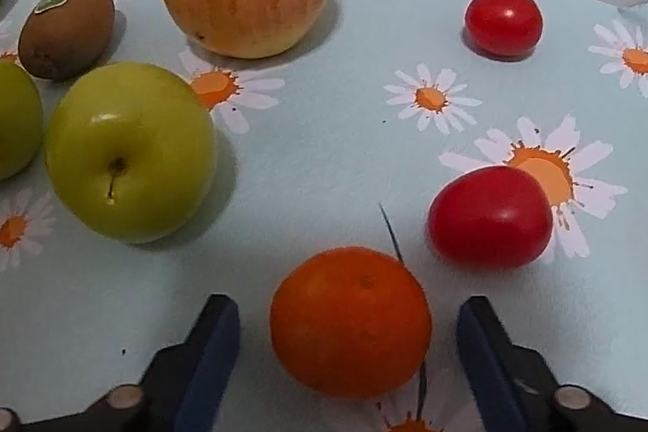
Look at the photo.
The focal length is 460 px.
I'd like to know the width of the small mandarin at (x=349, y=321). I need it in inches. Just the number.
1.4

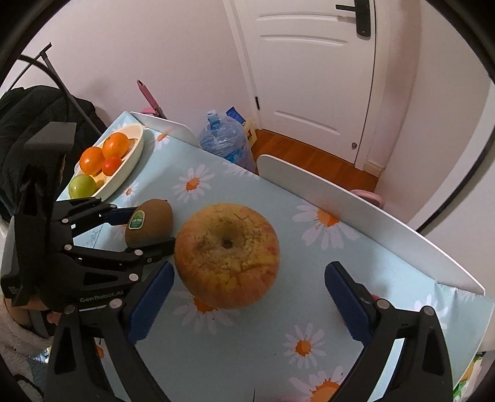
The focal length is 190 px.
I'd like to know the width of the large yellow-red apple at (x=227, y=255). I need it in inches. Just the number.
2.5

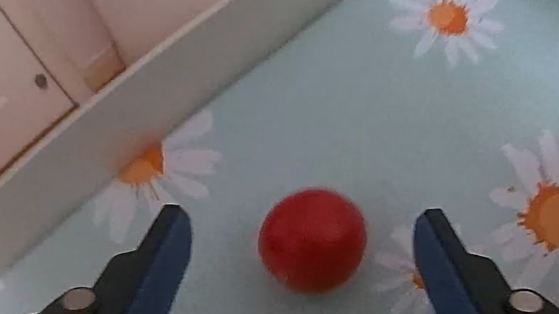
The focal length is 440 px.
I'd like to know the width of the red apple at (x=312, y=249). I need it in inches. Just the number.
1.2

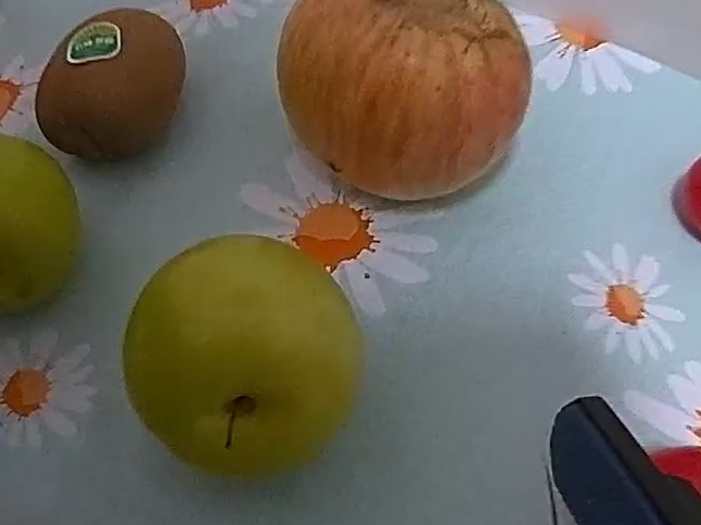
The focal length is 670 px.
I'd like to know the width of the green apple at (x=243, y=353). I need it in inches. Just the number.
2.0

